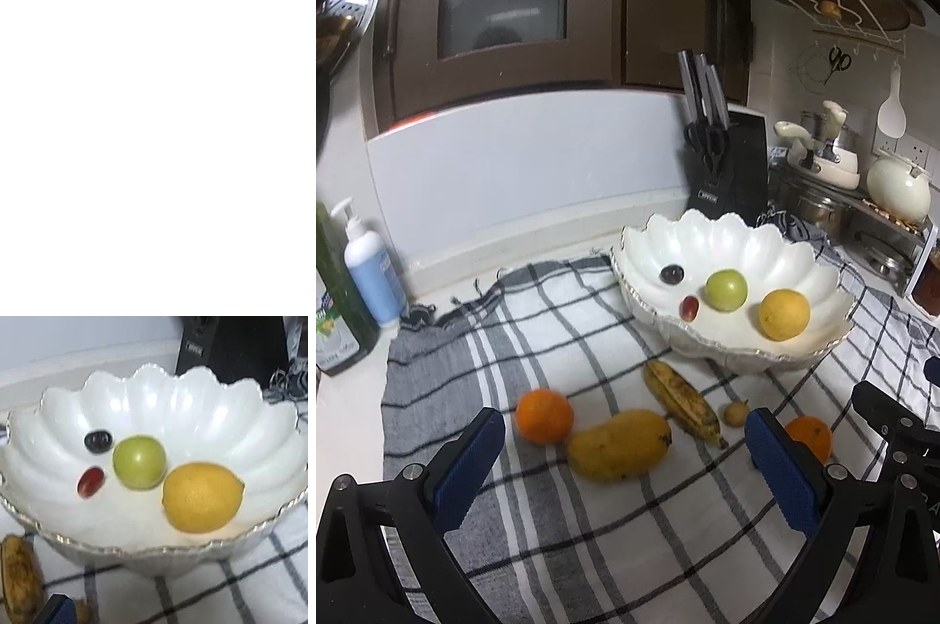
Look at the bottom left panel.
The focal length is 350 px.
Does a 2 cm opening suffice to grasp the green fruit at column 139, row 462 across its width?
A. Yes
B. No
B
